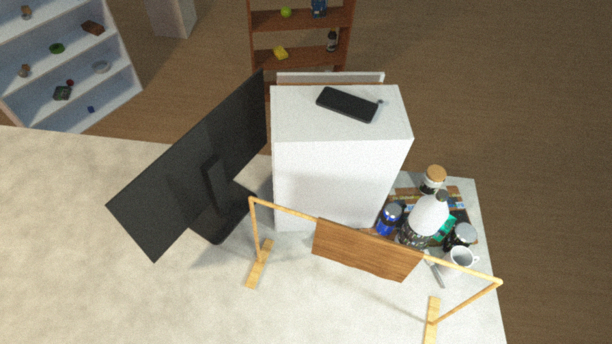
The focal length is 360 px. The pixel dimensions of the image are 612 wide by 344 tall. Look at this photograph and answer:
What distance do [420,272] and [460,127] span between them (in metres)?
1.563

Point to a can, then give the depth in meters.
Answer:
(460, 237), 1.049 meters

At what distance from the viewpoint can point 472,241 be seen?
1.044m

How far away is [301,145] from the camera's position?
2.627ft

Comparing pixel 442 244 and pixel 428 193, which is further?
pixel 428 193

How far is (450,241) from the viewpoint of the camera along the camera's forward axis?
109.3 centimetres

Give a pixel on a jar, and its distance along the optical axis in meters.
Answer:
(432, 179), 1.192 meters

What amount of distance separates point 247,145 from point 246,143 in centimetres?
1.6

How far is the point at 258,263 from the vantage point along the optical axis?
3.566 ft

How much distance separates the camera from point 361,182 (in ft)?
3.108

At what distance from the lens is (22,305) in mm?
996

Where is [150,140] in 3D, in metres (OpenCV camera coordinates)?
(-0.945, -0.189, 2.184)

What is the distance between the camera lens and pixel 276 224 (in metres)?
1.115

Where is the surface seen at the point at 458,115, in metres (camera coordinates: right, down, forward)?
(1.039, -0.384, 2.445)

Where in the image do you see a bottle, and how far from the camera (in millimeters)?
(424, 220), 952 millimeters

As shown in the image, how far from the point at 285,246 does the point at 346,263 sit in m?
0.329

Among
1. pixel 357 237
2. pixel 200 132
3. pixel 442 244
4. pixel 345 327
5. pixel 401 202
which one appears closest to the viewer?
pixel 357 237

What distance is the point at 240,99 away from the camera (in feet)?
3.157

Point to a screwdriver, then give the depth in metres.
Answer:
(434, 268), 1.104 metres

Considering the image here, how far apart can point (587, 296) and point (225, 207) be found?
72.45 inches

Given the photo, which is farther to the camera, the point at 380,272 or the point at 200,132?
the point at 200,132
